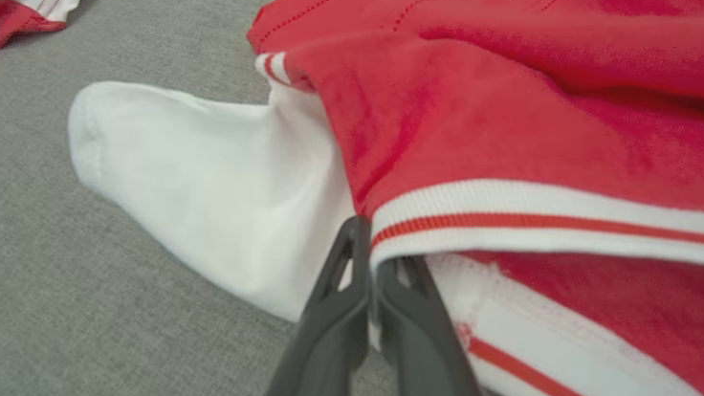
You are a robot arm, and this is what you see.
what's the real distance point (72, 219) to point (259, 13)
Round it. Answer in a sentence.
From point (72, 219) to point (259, 13) it is 5 inches.
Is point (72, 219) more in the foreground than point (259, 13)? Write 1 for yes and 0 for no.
1
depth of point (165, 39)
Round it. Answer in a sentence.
Point (165, 39) is at a depth of 9 inches.
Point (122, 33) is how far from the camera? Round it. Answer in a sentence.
Point (122, 33) lies at roughly 10 inches from the camera.
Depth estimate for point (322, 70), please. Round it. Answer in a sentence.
The camera is separated from point (322, 70) by 5 inches.
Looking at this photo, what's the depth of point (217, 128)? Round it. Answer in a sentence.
Along the camera's viewing axis, point (217, 128) is 5 inches out.
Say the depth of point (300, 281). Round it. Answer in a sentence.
In camera coordinates, point (300, 281) has a depth of 5 inches.
